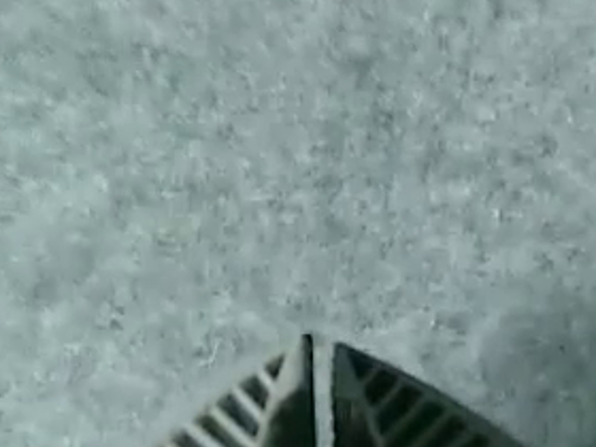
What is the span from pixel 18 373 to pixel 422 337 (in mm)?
91

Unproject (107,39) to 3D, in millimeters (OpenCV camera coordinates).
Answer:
(-47, -46, 244)

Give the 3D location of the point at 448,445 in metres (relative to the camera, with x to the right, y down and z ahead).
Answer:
(0.017, 0.025, 0.108)

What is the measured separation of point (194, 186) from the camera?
222 millimetres

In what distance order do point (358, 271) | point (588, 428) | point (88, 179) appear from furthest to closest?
point (88, 179)
point (358, 271)
point (588, 428)

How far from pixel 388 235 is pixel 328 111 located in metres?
0.034

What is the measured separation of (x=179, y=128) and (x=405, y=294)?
2.72 inches

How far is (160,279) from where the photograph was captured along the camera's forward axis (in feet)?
0.713

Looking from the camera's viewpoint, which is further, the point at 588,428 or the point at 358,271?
the point at 358,271

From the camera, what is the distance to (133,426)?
20.8cm

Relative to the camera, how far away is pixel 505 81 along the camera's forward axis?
20.8 centimetres

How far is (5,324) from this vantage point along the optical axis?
0.225m

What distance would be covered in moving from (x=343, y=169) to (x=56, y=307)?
0.235 feet

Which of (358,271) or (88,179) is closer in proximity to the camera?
(358,271)

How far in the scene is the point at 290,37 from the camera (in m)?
0.228

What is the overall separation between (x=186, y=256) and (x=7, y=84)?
0.231ft

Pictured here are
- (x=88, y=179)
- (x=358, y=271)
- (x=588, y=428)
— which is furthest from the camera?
(x=88, y=179)

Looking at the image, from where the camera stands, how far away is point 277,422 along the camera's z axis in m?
0.113

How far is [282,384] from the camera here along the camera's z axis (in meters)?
0.121

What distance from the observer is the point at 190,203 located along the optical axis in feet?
0.726

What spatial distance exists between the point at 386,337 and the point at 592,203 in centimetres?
5.1

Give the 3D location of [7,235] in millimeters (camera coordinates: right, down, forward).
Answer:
(-67, 3, 233)
